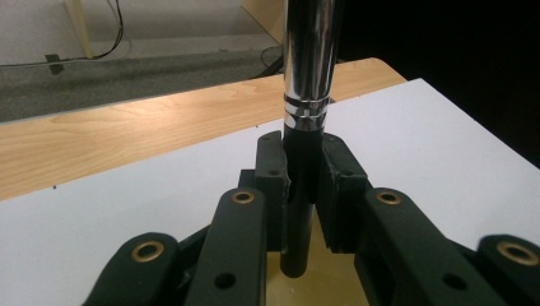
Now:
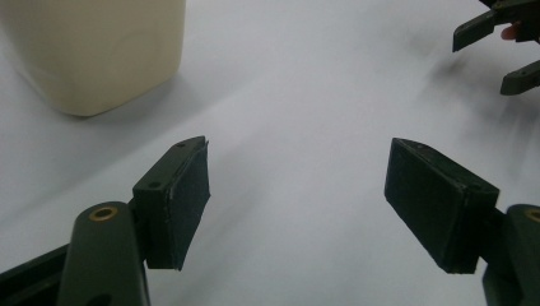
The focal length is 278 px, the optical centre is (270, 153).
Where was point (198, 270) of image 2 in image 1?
out of view
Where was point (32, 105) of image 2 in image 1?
out of view
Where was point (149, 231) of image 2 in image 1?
on the gripper
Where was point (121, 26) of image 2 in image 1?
out of view
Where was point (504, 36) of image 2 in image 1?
out of view
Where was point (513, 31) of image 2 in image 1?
out of view
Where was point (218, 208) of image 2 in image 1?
out of view
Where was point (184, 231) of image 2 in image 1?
on the gripper
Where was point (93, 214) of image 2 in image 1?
on the gripper
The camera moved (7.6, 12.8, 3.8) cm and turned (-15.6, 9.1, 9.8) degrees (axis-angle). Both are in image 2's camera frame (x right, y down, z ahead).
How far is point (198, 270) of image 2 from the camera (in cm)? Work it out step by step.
In image 1: out of view, so can't triangulate
Depth by eye ≈ 14.3 cm
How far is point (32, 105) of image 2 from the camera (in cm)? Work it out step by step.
In image 1: out of view, so can't triangulate
Depth by eye ≈ 15.7 cm
